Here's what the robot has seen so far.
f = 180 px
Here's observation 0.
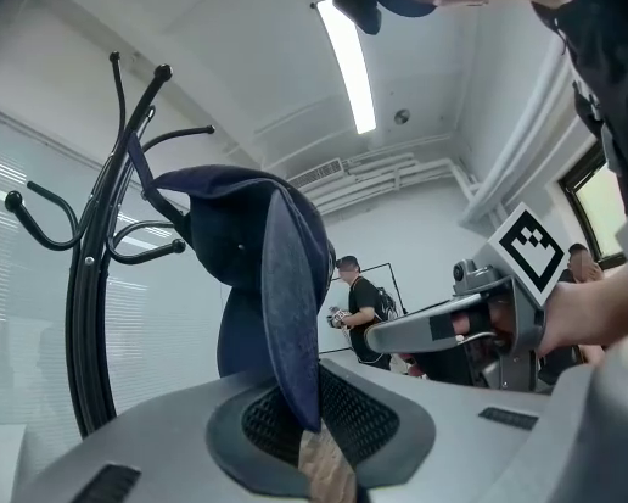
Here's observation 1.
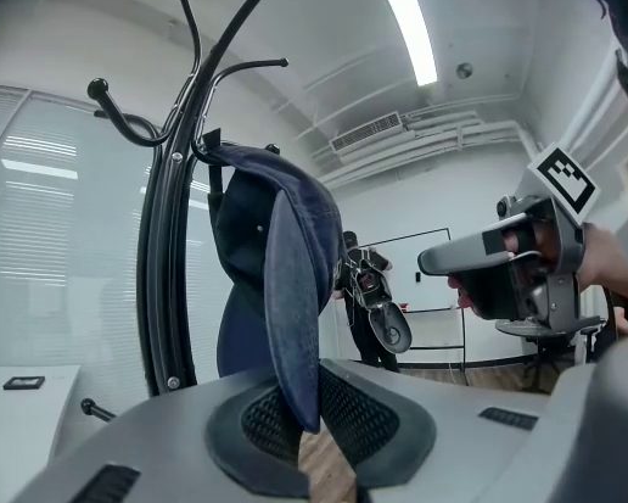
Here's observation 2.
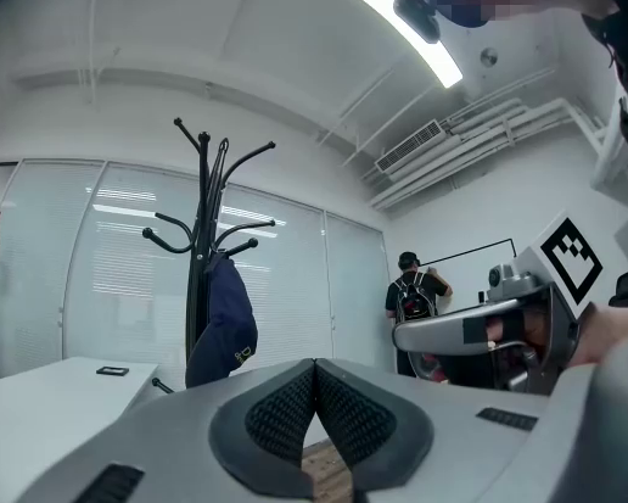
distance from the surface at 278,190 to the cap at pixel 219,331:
1.8 m
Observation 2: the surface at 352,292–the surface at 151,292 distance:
1.9 m
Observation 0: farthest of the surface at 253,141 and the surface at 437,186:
the surface at 437,186
